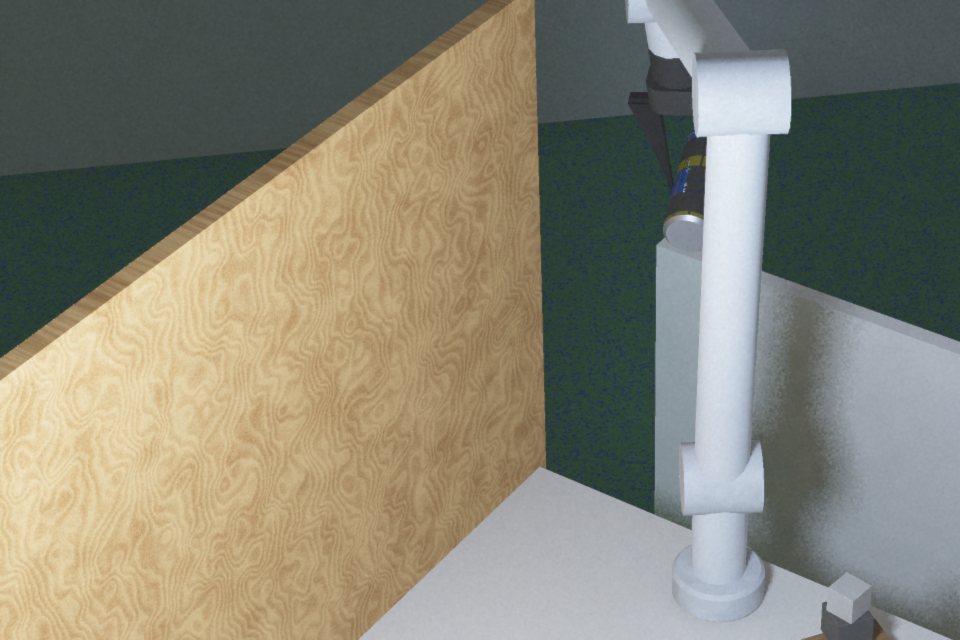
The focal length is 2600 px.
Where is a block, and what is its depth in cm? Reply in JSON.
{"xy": [849, 598], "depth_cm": 249.2}
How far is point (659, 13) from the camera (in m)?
2.398
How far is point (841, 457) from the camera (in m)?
2.915
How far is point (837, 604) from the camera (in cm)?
250.7
